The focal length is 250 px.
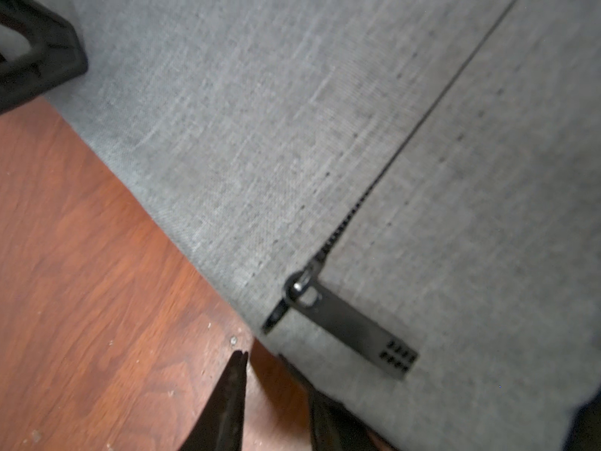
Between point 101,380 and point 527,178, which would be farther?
point 101,380

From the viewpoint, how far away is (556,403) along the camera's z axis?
0.234 ft

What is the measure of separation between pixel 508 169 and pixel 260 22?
85 millimetres

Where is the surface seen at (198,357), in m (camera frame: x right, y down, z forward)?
(-0.044, 0.052, 0.105)

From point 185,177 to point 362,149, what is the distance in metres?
0.065

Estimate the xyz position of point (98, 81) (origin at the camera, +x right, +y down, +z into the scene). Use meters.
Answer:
(-0.086, -0.057, 0.101)

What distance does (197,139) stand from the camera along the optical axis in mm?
89

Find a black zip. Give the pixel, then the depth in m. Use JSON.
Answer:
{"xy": [418, 124], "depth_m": 0.075}

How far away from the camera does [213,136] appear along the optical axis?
0.285ft

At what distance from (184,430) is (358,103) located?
137 mm

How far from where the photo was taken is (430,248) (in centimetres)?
7.4

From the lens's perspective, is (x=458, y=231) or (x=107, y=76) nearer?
(x=458, y=231)

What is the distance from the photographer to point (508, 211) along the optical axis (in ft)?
0.238

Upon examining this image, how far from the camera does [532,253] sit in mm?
72

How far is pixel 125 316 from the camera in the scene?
11.3 cm

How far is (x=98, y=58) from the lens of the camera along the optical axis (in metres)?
0.098

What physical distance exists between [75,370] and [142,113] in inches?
4.69
